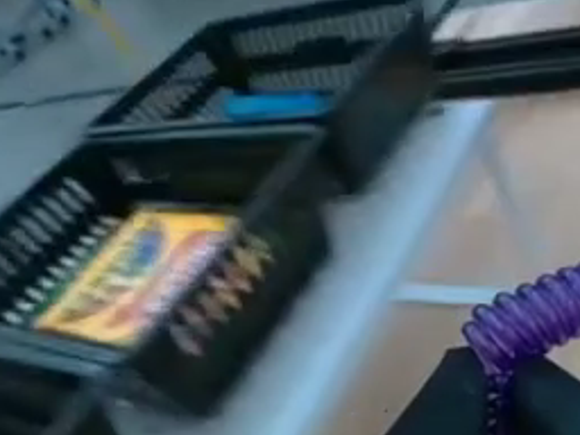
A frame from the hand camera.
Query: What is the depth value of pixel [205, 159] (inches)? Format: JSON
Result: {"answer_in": 12.7}
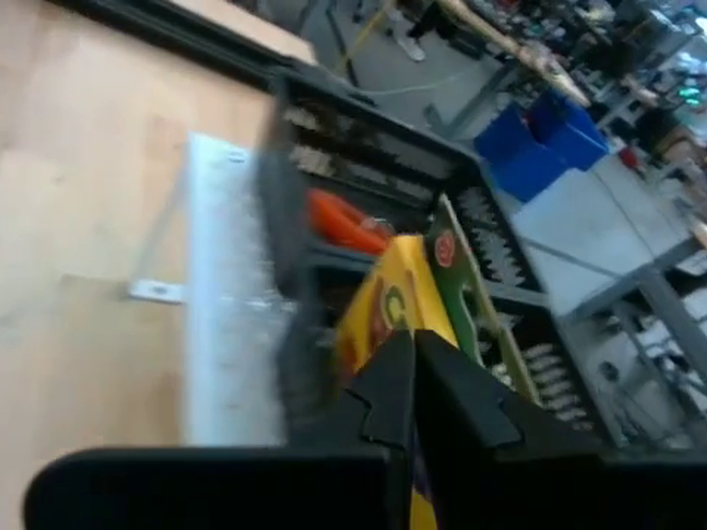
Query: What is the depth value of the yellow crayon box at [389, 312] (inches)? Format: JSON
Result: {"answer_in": 5.1}
